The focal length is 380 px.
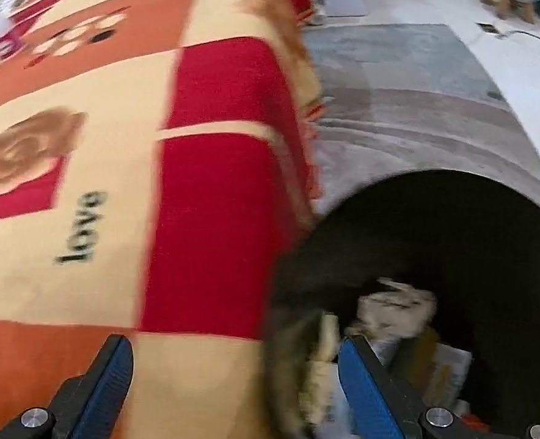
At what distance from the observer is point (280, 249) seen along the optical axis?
0.697 feet

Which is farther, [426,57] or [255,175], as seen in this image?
[426,57]

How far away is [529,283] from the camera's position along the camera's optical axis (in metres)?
0.210

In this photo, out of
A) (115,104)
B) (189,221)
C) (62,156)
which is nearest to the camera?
(189,221)

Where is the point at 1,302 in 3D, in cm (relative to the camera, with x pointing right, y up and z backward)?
(-17.0, -5.1, -19.2)

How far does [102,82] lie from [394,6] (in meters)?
1.444

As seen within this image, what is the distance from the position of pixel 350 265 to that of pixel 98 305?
171mm

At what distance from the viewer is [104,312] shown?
178 mm

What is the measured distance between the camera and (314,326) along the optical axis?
270mm

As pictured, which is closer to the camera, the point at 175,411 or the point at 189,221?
the point at 175,411

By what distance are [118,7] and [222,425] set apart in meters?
0.542

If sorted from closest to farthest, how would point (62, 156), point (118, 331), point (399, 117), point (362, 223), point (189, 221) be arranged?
point (118, 331) < point (189, 221) < point (362, 223) < point (62, 156) < point (399, 117)

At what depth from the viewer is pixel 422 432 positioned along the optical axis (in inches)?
2.75

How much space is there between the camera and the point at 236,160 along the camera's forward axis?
0.747 feet

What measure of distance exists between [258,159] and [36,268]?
0.514 feet

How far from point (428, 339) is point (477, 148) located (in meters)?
0.719

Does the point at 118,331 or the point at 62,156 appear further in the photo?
the point at 62,156

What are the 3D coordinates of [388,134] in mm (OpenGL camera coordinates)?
(297, 214, -896)

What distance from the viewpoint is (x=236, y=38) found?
12.59 inches

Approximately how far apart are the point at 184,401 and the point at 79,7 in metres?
0.640

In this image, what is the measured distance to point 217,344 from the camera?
0.536 ft

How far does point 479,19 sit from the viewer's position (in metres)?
1.236

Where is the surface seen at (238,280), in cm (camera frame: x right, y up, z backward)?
(-1.5, -3.0, -18.4)
